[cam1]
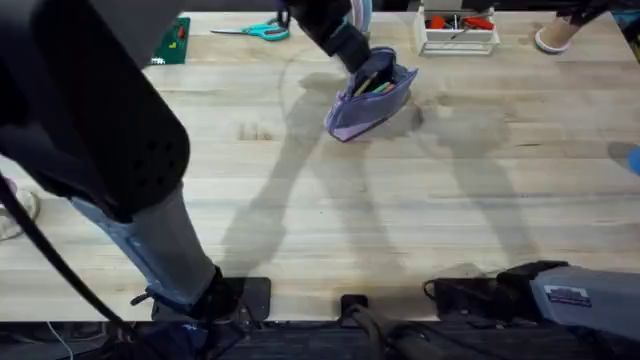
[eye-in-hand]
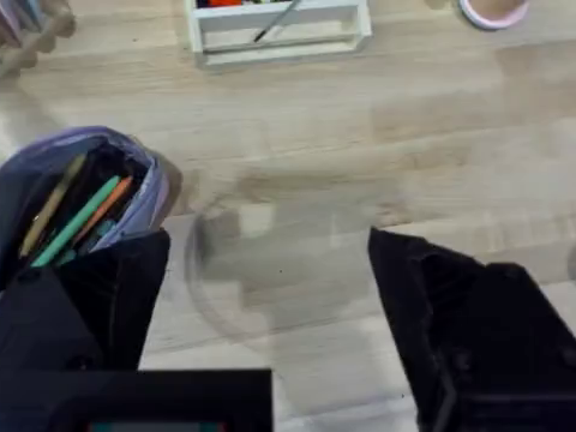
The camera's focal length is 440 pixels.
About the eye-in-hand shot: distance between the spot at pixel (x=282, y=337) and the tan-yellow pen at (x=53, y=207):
258 millimeters.
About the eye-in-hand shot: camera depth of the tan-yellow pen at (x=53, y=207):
394 millimeters.
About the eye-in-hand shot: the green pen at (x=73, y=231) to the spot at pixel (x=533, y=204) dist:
486 millimeters.
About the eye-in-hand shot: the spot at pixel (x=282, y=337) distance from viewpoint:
458 millimeters.
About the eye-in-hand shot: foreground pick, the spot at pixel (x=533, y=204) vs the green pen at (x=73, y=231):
The green pen at (x=73, y=231).
